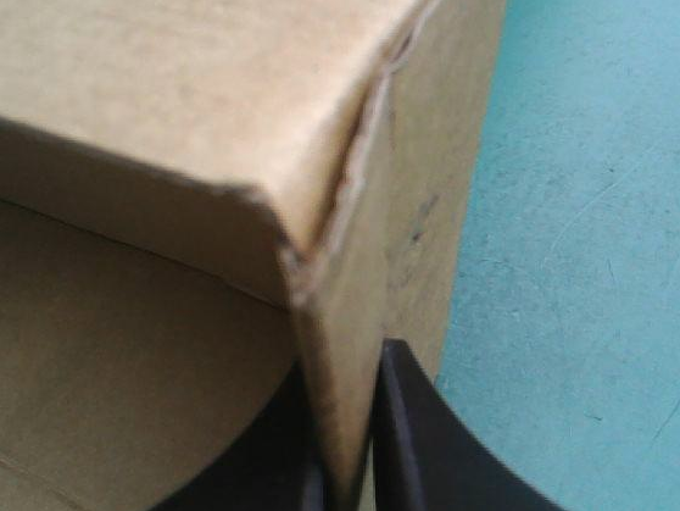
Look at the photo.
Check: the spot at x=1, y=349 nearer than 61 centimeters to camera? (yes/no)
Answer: yes
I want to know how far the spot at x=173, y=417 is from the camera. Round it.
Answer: Approximately 24 centimeters.
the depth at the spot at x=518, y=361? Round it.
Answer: Looks like 25 centimeters.
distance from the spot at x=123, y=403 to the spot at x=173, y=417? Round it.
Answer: Roughly 2 centimeters.
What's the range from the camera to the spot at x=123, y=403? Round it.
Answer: Approximately 24 centimeters.
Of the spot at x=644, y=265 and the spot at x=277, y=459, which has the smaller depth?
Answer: Closer: the spot at x=277, y=459
